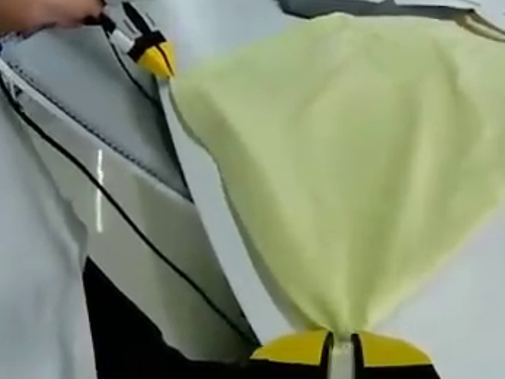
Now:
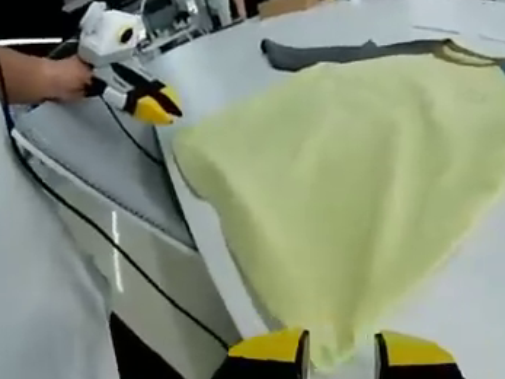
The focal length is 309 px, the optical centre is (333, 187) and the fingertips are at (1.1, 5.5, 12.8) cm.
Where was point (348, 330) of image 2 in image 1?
[364, 308]
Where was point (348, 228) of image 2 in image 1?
[366, 192]
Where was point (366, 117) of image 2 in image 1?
[384, 75]
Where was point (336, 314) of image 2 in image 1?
[352, 289]
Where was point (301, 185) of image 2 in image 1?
[313, 139]
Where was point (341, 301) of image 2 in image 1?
[357, 275]
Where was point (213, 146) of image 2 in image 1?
[216, 88]
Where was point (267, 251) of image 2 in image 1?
[273, 210]
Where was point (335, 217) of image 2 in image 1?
[351, 179]
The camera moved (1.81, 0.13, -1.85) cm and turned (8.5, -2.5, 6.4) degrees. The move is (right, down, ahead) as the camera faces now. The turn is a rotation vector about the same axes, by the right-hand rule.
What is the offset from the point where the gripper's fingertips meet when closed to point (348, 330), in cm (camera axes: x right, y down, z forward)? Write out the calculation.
Same point in image 1: (364, 308)
Lens distortion: significant, but it mostly cancels in the depth
Corrected for the turn = (364, 308) rotated by (-8.5, 2.5, -6.4) degrees = (398, 360)
Shift in x = 398 - 348 = 50 px
Pixels from centre = 398 - 333 = 65 px
Depth = (focal length · move right - pixels from centre · move ahead) / shift = (309 · 1.81 - 65 · (-1.85)) / 50 = (559.29 - (-120.25)) / 50 = 679.54 / 50 = 13.6 cm
Right of the camera ≈ 0.7 cm
Down from the camera ≈ 6.8 cm
From the fingertips = (right, down, depth) - fingertips = (0.7, 6.8, 13.6) - (1.1, 5.5, 12.8) = (-0.4, 1.3, 0.8) cm
Between the fingers? maybe
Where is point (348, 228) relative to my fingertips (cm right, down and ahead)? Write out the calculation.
Same point in image 1: (366, 192)
Lens distortion: small
Corrected for the turn = (366, 192) rotated by (-8.5, 2.5, -6.4) degrees = (383, 234)
Shift in x = 383 - 348 = 35 px
Pixels from centre = 383 - 333 = 50 px
Depth = (focal length · move right - pixels from centre · move ahead) / shift = (309 · 1.81 - 50 · (-1.85)) / 35 = (559.29 - (-92.5)) / 35 = 651.79 / 35 = 18.6 cm
Right of the camera = (x - centre x) · depth / focal length = (348 - 333) · 18.6 / 309 = 0.9 cm
Down from the camera = (y - centre y) · depth / focal length = (228 - 187) · 18.6 / 309 = 2.5 cm
From the fingertips = (right, down, depth) - fingertips = (0.9, 2.5, 18.6) - (1.1, 5.5, 12.8) = (-0.2, -3.0, 5.8) cm
Between the fingers? no
